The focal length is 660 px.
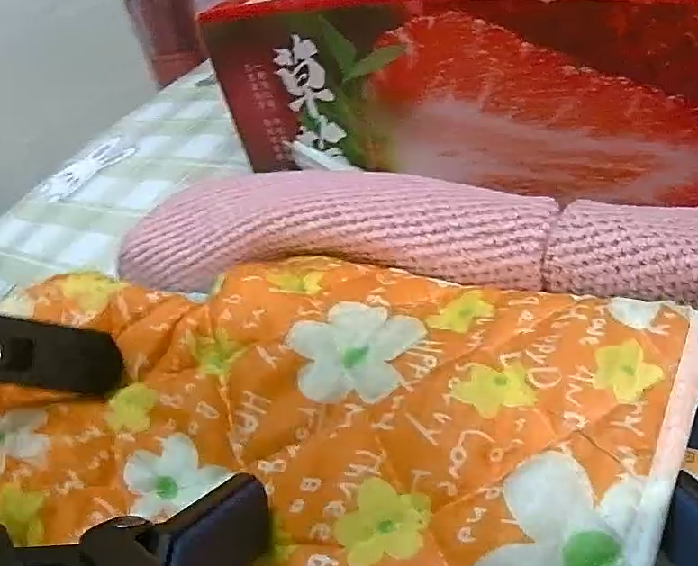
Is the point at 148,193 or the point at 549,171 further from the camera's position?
the point at 148,193

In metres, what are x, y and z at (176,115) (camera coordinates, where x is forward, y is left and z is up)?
(0.560, 0.152, 0.144)

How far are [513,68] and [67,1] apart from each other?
1114 mm

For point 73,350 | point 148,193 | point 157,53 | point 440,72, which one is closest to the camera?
point 73,350

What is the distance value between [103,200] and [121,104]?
81.0 cm

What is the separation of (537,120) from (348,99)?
0.280 feet

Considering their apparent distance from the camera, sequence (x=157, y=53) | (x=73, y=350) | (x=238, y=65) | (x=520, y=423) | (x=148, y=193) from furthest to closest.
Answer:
(x=157, y=53), (x=148, y=193), (x=238, y=65), (x=73, y=350), (x=520, y=423)

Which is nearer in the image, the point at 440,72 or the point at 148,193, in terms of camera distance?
the point at 440,72

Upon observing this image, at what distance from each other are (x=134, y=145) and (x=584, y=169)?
16.28 inches

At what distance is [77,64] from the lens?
1136 mm

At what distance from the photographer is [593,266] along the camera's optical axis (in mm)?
169

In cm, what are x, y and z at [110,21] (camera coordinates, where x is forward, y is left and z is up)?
(109.8, 44.2, 46.8)

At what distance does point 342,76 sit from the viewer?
27.6 cm

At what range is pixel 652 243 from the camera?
0.163 m

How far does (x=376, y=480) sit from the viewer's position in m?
0.138

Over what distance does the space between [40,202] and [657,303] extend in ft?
1.691

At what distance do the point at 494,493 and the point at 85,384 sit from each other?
116 mm

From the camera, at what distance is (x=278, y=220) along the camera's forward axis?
0.205 meters

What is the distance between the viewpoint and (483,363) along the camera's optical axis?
13.9cm

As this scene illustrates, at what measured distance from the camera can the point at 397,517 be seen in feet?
0.448

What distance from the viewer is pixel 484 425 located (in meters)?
0.132

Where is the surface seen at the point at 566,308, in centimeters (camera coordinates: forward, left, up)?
(15.4, -5.1, -0.6)

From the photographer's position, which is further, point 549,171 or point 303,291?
point 549,171
